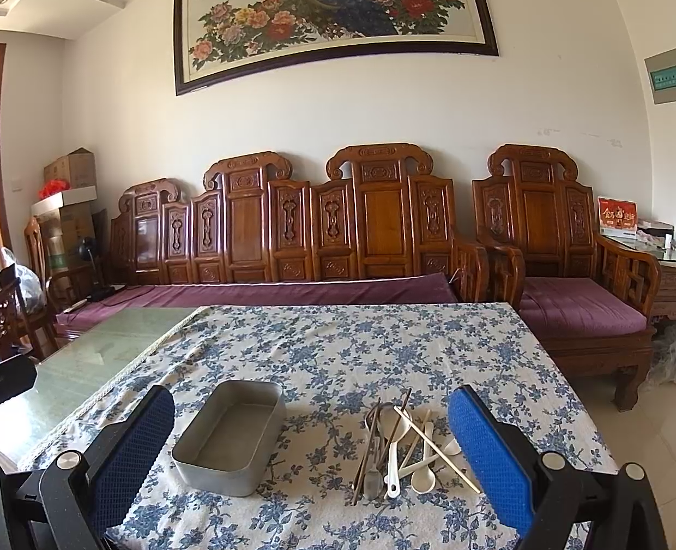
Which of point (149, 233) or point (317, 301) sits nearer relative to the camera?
point (317, 301)

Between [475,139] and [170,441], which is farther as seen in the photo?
[475,139]

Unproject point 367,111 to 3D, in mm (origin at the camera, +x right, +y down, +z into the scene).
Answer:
(159, -818, 1541)

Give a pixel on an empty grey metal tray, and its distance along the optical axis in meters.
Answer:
(233, 436), 0.475 meters

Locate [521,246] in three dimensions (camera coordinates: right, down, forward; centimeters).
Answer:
(89.1, -14.9, 145.4)

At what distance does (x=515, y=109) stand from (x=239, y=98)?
1.462 meters

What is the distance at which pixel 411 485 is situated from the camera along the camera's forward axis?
1.205 ft

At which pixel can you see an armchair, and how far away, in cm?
(581, 305), 102.3 cm

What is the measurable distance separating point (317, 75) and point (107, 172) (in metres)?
1.560

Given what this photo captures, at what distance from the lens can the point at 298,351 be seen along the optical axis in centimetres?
74.7

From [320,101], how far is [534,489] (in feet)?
5.842

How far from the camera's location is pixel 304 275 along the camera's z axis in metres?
1.662

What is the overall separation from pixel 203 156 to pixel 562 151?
197.6cm

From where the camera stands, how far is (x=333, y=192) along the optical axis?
5.318 feet

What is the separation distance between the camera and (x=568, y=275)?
140.1 cm

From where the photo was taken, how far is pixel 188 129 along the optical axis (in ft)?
5.597

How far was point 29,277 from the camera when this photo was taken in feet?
4.641

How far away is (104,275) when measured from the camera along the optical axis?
6.121ft

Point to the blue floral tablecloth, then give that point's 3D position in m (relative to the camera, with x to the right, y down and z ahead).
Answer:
(342, 354), at (0.010, 0.174, 0.725)

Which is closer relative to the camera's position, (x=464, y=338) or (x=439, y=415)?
(x=439, y=415)

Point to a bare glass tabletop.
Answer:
(96, 354)
